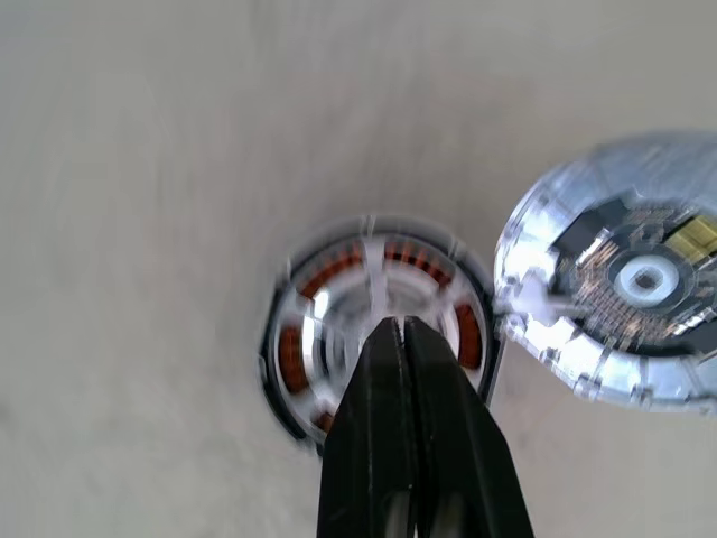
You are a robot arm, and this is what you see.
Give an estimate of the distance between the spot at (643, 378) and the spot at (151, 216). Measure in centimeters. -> Best guess: 16.8 cm.
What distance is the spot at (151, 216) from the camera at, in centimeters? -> Looks like 16.7 cm.
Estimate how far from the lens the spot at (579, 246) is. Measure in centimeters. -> 11.1 cm, roughly.
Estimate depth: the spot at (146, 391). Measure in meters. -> 0.162 m, roughly.
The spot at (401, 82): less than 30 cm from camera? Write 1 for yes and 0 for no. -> 1
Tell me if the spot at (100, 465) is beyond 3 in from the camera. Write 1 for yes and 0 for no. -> 1
